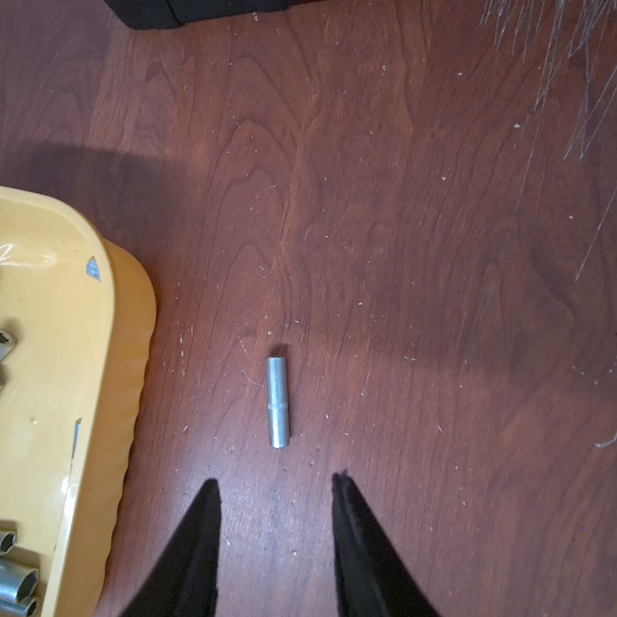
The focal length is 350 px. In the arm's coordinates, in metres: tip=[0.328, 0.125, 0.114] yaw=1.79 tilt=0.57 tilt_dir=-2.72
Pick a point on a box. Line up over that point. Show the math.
Box: pixel (124, 347)
Spot straight below the gripper: (309, 418)
Offset right in the picture ≈ -0.088 m
Offset up in the picture ≈ 0.037 m
Picture right, in the arm's axes = (cos(yaw), sin(yaw)) = (cos(1.79), sin(1.79)) = (-0.217, 0.976)
Picture up, in the arm's axes = (-sin(yaw), cos(yaw)) = (-0.976, -0.217)
Move = offset right * picture right + offset up * picture up = -0.088 * (-0.217, 0.976) + 0.037 * (-0.976, -0.217) = (-0.017, -0.094) m
Goal = tip + move = (0.328, 0.125) + (-0.017, -0.094) = (0.311, 0.031) m
Length of the move = sqrt((-0.017)^2 + (-0.094)^2) = 0.096 m
Lined up before the move (within 0.02 m)? 0.096 >= 0.02, so no
